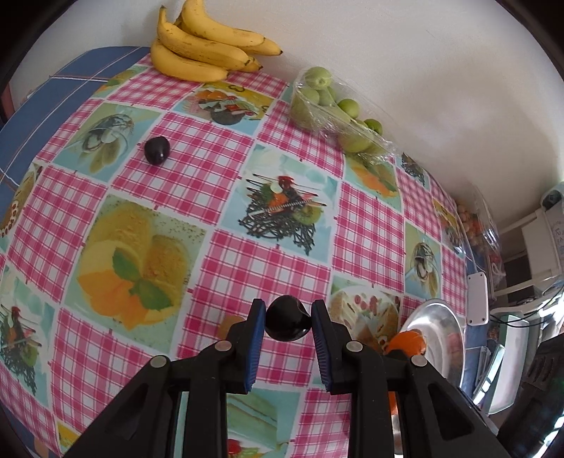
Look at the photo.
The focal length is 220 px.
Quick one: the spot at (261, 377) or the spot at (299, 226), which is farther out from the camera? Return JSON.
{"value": "spot at (299, 226)"}
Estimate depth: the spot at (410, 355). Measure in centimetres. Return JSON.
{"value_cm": 13.2}
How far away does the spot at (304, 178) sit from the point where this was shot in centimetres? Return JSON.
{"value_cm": 24.8}
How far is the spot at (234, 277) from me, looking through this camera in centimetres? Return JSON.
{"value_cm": 18.4}
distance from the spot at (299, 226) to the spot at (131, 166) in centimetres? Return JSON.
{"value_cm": 19.3}
